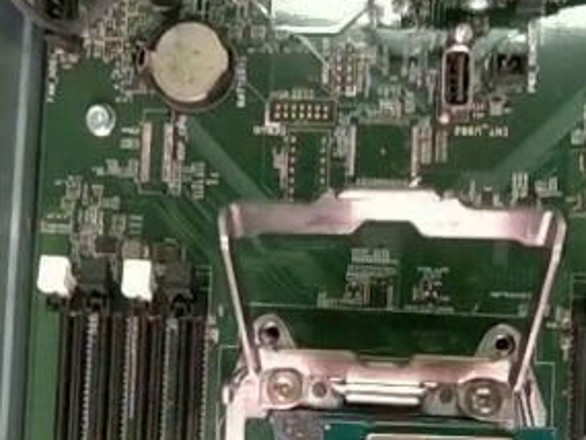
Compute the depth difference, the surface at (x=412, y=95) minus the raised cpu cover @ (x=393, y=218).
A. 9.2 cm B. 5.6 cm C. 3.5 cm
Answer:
B.
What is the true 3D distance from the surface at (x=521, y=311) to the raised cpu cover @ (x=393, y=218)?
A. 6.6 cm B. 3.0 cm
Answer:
A.
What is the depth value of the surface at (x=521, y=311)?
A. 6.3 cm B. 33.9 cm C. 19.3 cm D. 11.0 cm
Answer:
C.
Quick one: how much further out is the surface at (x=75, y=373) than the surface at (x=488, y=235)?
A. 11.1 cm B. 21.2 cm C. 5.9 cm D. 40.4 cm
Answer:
C.
